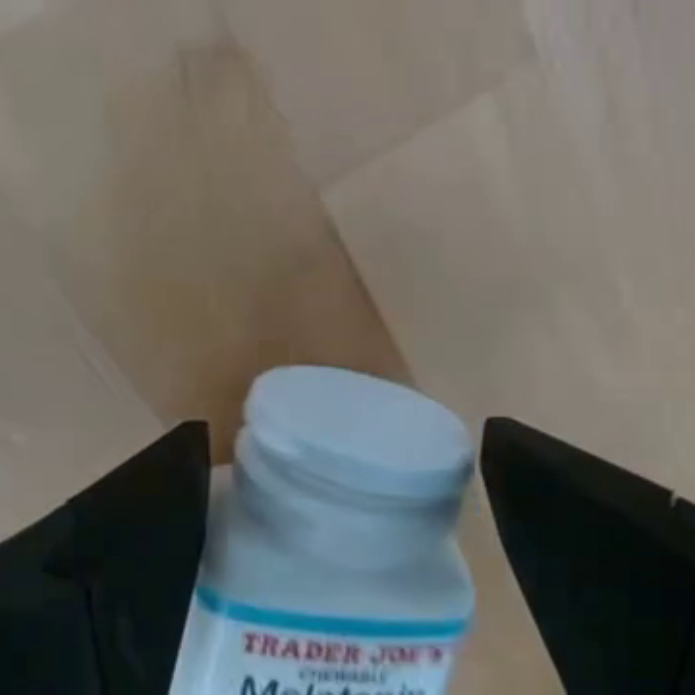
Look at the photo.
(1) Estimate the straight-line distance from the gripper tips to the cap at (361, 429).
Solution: 1.0 cm.
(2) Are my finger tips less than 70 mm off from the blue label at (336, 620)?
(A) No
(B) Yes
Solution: B
